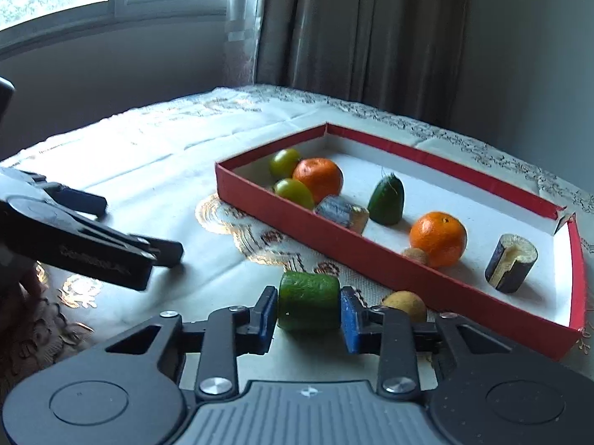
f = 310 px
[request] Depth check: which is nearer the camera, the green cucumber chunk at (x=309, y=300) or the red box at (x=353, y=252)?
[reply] green cucumber chunk
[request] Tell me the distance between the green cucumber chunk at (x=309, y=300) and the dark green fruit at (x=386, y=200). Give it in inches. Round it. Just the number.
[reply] 6
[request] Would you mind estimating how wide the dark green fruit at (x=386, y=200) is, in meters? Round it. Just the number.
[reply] 0.03
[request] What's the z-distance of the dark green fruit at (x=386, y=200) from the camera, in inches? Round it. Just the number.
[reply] 10
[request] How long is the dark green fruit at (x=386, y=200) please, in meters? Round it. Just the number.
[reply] 0.05
